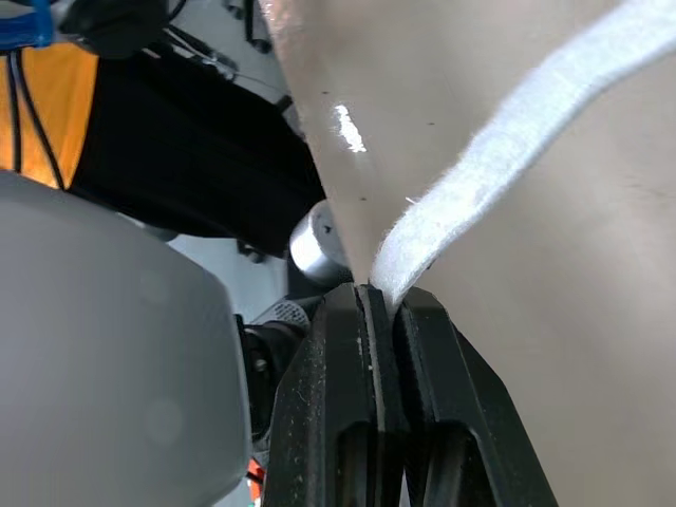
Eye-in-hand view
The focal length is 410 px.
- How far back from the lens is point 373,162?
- roughly 19.6 centimeters
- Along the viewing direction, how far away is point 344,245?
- roughly 19.8 centimeters
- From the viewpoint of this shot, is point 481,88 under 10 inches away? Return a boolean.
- true
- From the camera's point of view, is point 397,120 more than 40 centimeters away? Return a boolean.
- false
